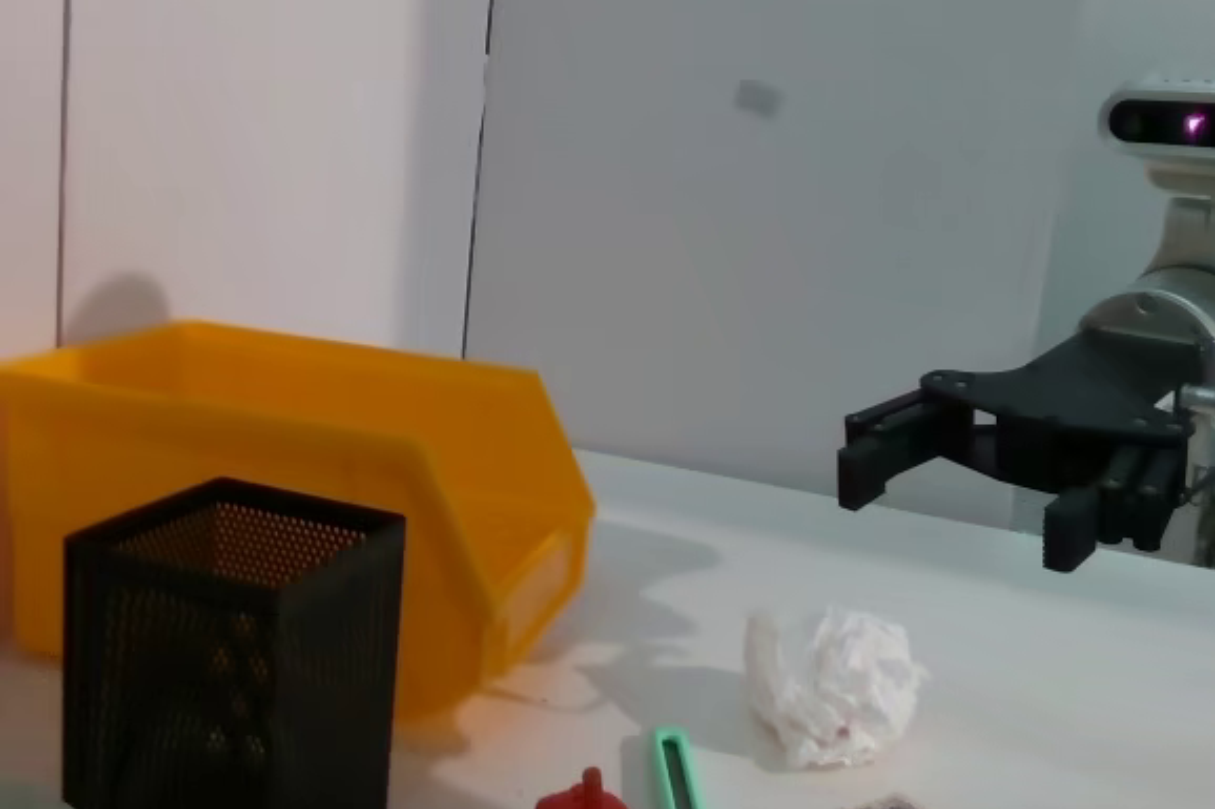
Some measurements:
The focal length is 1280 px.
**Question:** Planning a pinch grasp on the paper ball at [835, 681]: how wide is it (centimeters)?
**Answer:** 7.1cm.

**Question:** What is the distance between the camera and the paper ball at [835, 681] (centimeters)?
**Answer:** 51.1cm.

